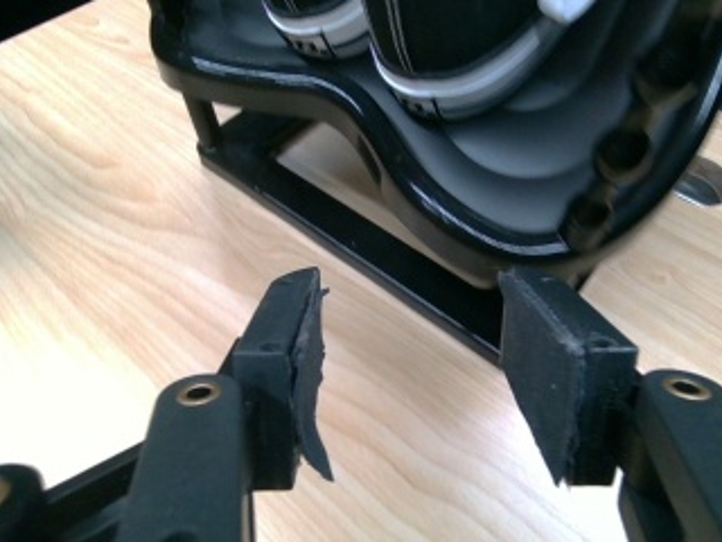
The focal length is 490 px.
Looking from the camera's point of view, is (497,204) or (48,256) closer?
(497,204)

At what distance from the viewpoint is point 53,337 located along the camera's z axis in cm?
28.7

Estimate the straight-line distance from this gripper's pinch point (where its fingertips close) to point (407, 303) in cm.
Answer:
17.7

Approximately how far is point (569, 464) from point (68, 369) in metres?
0.28

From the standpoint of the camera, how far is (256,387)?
2.86 inches

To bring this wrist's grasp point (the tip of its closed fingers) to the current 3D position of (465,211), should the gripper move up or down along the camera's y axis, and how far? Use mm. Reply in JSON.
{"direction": "up", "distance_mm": 30}

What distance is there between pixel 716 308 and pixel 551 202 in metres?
0.16

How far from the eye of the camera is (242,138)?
0.36 metres

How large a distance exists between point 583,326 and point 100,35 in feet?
1.74

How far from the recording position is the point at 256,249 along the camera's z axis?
12.49 inches

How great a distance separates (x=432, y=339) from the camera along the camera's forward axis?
0.28 meters

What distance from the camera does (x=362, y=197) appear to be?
0.33 meters

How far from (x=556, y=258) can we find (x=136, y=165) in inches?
12.15

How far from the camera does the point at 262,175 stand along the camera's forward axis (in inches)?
13.36

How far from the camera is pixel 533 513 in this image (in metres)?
0.23

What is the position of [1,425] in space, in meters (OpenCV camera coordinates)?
(-0.188, 0.081, 0.259)

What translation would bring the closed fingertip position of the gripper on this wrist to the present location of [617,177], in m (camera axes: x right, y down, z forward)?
(0.077, -0.039, 0.054)

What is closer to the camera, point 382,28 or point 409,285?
point 382,28

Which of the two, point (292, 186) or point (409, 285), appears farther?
point (292, 186)

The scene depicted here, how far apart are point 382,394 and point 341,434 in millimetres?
30

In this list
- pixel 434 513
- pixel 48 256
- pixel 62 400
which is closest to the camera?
pixel 434 513

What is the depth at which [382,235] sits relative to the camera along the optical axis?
307 mm

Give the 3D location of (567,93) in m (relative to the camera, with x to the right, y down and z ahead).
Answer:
(0.084, -0.072, 0.197)

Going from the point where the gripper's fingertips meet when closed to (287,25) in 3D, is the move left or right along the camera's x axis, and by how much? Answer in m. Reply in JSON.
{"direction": "left", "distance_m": 0.045}

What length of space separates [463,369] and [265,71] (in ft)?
0.60

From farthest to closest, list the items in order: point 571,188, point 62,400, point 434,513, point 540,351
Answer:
point 62,400 > point 434,513 > point 571,188 > point 540,351

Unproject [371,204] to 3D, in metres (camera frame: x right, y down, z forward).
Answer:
(0.007, -0.045, 0.329)
